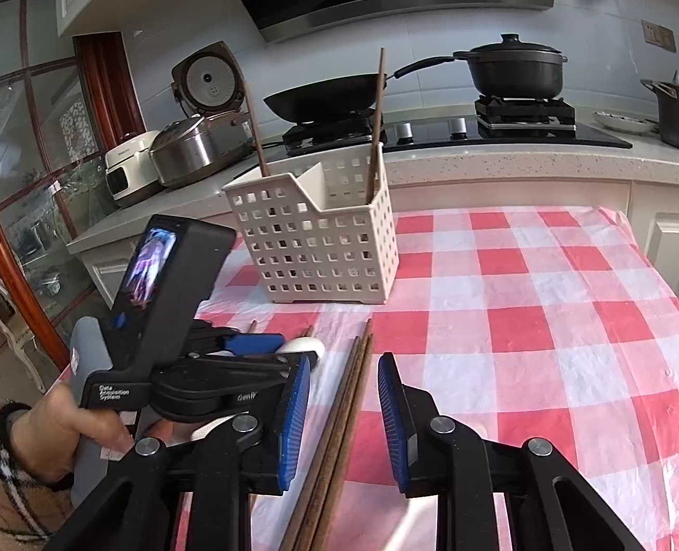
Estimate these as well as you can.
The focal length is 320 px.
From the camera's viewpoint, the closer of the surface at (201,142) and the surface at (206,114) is the surface at (201,142).
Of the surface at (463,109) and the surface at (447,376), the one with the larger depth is the surface at (463,109).
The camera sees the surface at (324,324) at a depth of 31.9cm.
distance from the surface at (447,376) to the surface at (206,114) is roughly 117.1cm
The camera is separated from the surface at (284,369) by 19.6cm.
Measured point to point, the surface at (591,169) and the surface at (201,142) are 90.0cm apart.
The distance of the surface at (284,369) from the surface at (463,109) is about 96.4cm.
